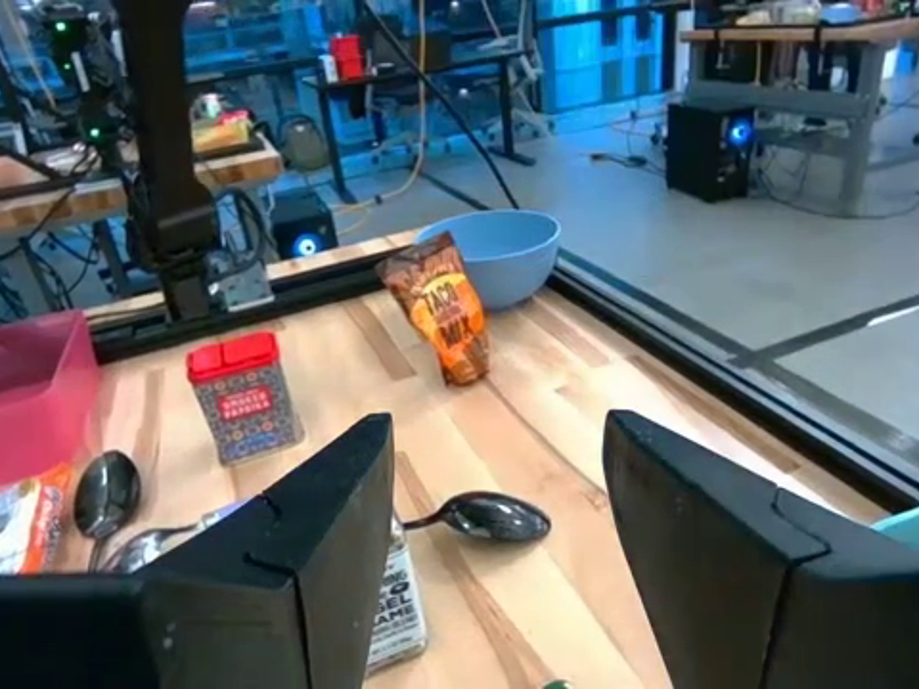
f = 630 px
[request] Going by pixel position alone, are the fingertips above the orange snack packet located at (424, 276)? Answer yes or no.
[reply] No.
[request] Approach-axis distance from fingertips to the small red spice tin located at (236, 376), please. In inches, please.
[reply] 12.3 inches.
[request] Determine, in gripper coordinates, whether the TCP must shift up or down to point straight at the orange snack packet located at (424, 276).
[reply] Down.
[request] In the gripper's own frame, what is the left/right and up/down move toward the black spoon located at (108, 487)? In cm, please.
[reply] Left: 24.9 centimeters, down: 19.0 centimeters.
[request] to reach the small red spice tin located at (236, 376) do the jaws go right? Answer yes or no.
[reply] No.
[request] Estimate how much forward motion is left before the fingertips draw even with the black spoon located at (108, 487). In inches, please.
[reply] 10.5 inches.
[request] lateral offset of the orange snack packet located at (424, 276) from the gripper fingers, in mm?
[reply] Left: 35 millimeters.
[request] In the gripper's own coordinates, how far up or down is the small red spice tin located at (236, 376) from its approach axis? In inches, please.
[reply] Down: 4.9 inches.
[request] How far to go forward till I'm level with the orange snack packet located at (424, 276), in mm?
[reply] 399 millimeters.
